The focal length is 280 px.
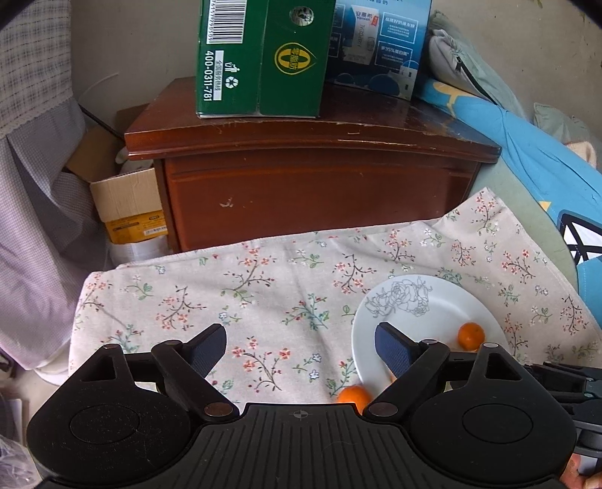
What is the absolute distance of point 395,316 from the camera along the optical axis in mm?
301

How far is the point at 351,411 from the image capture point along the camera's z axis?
0.060 meters

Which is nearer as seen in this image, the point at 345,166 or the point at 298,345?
the point at 298,345

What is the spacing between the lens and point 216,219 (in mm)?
314

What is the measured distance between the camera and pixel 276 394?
0.762ft

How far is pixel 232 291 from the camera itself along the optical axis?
0.994 ft

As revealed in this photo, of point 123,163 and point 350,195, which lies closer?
point 350,195

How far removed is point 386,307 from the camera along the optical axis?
30.1 centimetres

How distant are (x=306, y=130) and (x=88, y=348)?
31.7 cm

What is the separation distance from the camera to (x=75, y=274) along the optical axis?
360mm

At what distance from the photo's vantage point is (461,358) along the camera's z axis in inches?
3.32

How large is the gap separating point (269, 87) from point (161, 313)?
25.1 cm

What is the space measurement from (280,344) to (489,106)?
489 millimetres

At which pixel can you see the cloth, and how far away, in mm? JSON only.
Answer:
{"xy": [263, 286], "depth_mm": 316}

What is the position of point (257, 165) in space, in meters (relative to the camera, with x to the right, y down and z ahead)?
(-0.046, -0.098, 0.279)

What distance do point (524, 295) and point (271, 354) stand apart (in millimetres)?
370

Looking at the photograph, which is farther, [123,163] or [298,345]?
[123,163]

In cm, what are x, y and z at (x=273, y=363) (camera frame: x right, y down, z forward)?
(-2.6, 9.8, 25.2)
